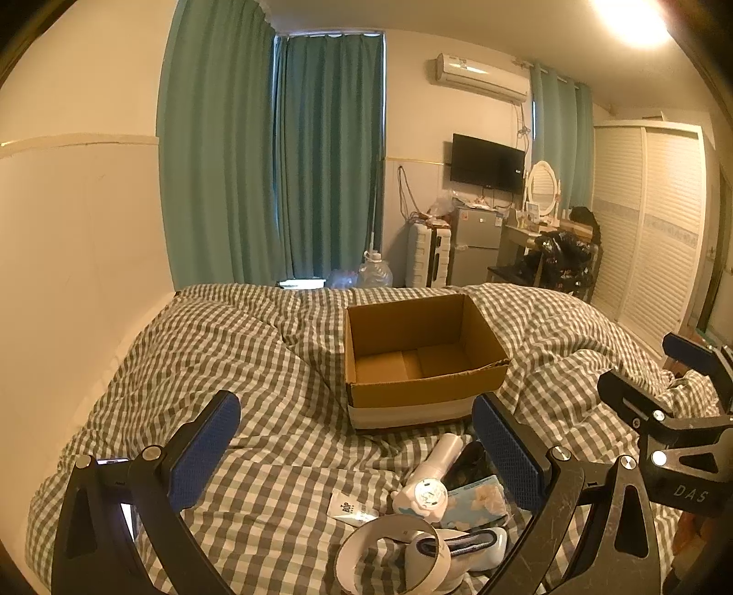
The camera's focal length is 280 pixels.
**Question:** Report the depth value at the blue tissue pack at column 477, row 501. No need to be exact. Reply in plain English.
**Answer:** The blue tissue pack at column 477, row 501 lies at roughly 0.22 m from the camera.

**Question:** What's the additional depth of point column 514, row 166 compared with the open cardboard box at column 424, row 362? No need to be exact. Reply in plain English.
**Answer:** The distance from the camera to point column 514, row 166 exceeds that to the open cardboard box at column 424, row 362 by 1.48 m.

**Question:** From the camera's point of view, is the small white tube at column 353, row 508 more than 0.5 m away? Write 1 for yes and 0 for no.
**Answer:** 0

**Question:** What is the depth value of the bed stand green curtains at column 321, row 160? No need to be exact. Reply in plain English.
**Answer:** The bed stand green curtains at column 321, row 160 lies at roughly 2.11 m from the camera.

**Question:** Work out how far the bed stand green curtains at column 321, row 160 is from the small white tube at column 353, row 508. No need to be exact. Reply in plain English.
**Answer:** Measured point to point, the bed stand green curtains at column 321, row 160 and the small white tube at column 353, row 508 are 2.39 m apart.

**Question:** is the camera less than 0.38 m away from the white handheld fan at column 431, row 481
Write 1 for yes and 0 for no.
**Answer:** 1

**Question:** Depth reading at the white tape roll at column 390, row 549? No need to be exact. Reply in plain English.
**Answer:** The range from the camera to the white tape roll at column 390, row 549 is 0.19 m.

